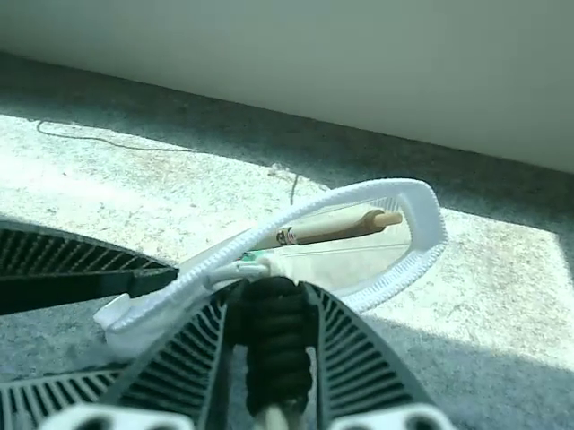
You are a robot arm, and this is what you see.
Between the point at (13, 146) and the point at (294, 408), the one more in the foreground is the point at (294, 408).
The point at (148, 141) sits 18 inches from the camera.
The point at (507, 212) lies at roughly 16 inches from the camera.
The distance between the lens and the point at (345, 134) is 19 inches.
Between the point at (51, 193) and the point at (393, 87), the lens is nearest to the point at (51, 193).
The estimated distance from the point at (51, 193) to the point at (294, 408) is 15 inches.
